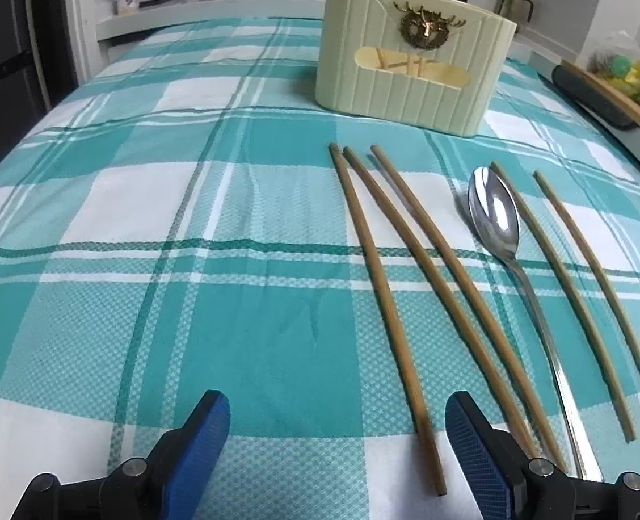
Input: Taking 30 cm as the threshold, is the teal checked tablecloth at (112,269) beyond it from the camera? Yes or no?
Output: no
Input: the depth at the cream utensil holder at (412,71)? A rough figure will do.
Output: I'd estimate 25 cm.
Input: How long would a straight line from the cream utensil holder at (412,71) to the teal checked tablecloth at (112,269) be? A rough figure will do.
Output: The distance is about 26 cm.
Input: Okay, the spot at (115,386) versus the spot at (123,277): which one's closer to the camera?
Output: That would be the spot at (115,386).
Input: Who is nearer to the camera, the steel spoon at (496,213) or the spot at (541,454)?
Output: The spot at (541,454) is nearer the lens.
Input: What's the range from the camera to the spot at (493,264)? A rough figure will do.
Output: The depth is 18 cm.
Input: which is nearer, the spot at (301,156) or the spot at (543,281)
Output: Should be the spot at (543,281).
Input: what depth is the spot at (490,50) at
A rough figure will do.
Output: Estimated at 22 cm.
